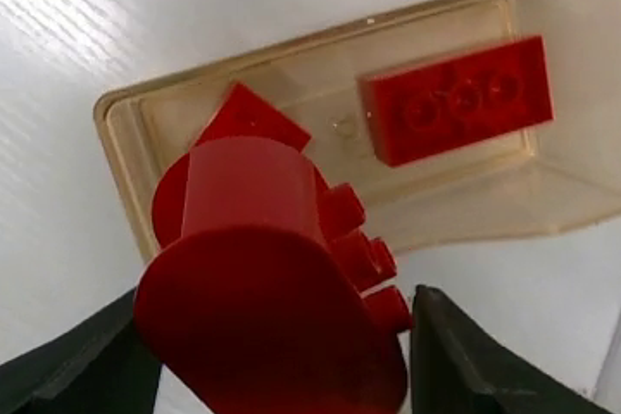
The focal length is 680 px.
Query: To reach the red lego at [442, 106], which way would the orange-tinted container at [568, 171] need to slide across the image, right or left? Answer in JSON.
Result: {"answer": "left"}
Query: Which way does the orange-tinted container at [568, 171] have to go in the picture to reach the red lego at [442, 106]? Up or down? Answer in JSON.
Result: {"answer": "up"}
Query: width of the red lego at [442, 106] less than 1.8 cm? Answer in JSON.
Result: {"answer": false}
